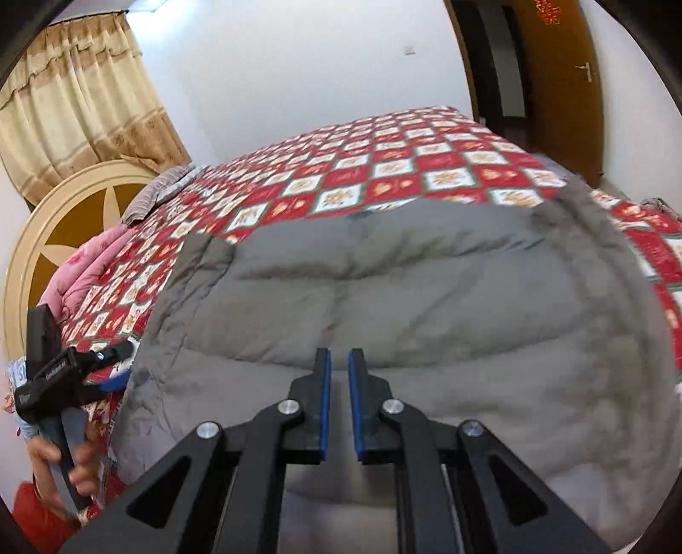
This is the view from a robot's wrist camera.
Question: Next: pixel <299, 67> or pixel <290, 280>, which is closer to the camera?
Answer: pixel <290, 280>

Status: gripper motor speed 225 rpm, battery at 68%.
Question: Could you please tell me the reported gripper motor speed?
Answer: 225 rpm

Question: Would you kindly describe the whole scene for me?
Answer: A grey padded item, which looks like a jacket, is spread out on a bed with a red and white patterned cover. The bed has a curved headboard, and there are white walls, a curtain and an open brown door around it. A black gripper with blue-edged fingers is in the foreground, and a hand holds another black gripper device at the left.

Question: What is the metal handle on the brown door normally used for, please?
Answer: It is normally used to open and close the door.

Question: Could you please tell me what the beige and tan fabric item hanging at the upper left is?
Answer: It is a curtain.

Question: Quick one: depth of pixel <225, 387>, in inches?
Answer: around 6.9 in

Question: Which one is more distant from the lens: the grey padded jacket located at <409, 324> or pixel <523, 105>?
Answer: pixel <523, 105>

